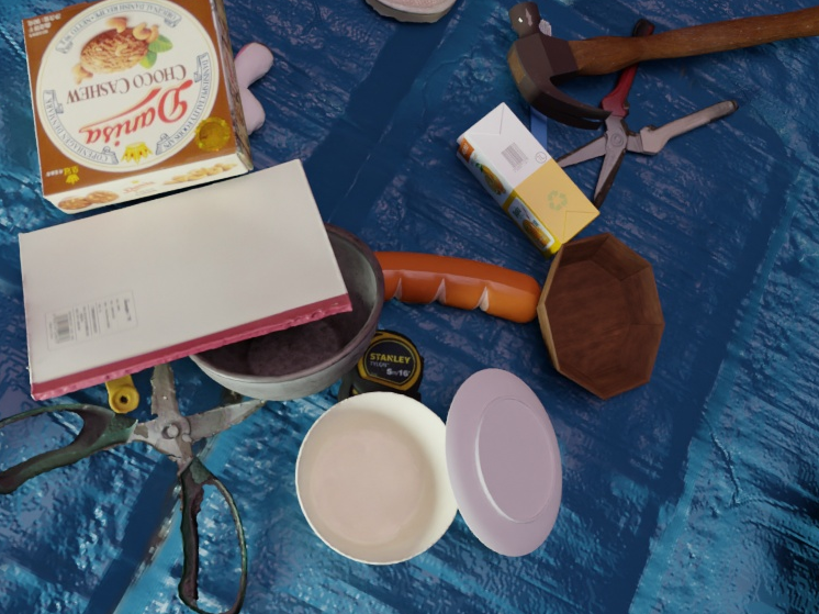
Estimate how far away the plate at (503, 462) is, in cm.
72.6
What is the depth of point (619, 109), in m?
0.879
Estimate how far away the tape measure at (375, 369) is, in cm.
74.7
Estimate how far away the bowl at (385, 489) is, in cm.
70.7
